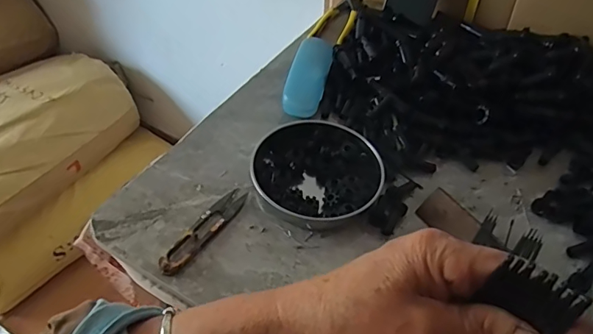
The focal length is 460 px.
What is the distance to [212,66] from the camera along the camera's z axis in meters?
1.866

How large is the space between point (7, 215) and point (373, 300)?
43.96 inches

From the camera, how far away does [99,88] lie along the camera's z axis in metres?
1.289

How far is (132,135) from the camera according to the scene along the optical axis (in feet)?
4.717

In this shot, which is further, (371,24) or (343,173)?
(371,24)

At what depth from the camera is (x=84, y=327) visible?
0.233m

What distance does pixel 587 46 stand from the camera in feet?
2.163

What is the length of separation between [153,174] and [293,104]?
0.632 ft

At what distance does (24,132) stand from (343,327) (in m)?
1.185

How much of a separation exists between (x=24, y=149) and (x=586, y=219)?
1.167m

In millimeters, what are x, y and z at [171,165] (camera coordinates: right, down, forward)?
(-140, -2, 518)

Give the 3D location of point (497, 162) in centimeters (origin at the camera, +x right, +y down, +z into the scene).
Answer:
(24.5, -0.6, 56.4)

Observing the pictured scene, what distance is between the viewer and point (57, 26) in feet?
5.068

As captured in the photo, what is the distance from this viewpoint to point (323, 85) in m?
0.608

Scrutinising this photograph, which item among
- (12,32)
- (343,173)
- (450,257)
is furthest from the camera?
(12,32)

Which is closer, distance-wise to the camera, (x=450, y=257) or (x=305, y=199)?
(x=450, y=257)

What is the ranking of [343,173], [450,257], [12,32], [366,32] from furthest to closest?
[12,32] → [366,32] → [343,173] → [450,257]

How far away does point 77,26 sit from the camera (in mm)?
1586

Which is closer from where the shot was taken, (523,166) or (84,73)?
(523,166)

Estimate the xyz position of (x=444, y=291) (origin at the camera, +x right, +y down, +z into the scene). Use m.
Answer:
(0.069, 0.058, 0.216)

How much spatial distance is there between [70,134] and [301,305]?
1.156 meters

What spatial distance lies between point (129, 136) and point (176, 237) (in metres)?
1.065

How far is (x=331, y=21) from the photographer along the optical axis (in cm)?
77.8
